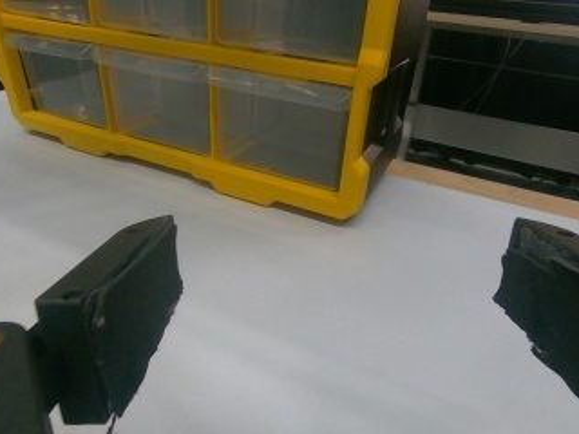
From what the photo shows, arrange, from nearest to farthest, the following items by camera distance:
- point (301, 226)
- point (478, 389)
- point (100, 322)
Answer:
point (100, 322) < point (478, 389) < point (301, 226)

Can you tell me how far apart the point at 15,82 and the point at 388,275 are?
0.422 meters

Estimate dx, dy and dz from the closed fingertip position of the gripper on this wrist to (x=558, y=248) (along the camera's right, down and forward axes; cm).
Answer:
(3.6, -0.1, -4.3)

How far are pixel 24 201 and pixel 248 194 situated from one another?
178 millimetres

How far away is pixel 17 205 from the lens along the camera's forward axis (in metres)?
0.314

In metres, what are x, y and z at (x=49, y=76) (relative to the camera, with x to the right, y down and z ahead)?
(-0.241, -0.141, 0.399)

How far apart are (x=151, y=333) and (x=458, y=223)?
0.300 meters

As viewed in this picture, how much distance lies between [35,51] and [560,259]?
1.477 ft

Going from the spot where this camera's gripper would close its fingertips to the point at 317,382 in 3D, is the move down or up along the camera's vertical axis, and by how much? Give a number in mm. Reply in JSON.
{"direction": "down", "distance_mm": 74}

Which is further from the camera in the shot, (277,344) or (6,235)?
(6,235)

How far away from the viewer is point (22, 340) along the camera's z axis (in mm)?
62

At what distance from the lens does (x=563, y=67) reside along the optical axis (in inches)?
56.18

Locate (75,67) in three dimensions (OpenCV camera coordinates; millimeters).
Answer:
(-204, -143, 378)

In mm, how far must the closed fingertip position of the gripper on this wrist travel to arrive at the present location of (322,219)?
210

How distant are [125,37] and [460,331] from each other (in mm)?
334

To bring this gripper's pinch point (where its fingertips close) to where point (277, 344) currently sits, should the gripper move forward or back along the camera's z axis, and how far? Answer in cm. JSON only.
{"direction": "forward", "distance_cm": 9.7}

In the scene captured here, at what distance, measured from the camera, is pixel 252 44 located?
11.35 inches

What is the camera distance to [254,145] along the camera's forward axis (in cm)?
32.6

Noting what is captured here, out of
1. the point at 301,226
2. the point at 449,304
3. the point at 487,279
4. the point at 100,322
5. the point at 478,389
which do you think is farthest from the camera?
the point at 301,226

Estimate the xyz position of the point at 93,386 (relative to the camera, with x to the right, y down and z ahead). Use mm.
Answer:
(-34, 29, 68)

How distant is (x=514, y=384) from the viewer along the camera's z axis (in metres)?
0.194

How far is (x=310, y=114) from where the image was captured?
0.291 m

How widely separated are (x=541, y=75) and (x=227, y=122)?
159.1 centimetres

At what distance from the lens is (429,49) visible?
5.227ft

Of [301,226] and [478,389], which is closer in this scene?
[478,389]

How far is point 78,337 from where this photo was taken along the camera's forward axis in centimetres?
6.6
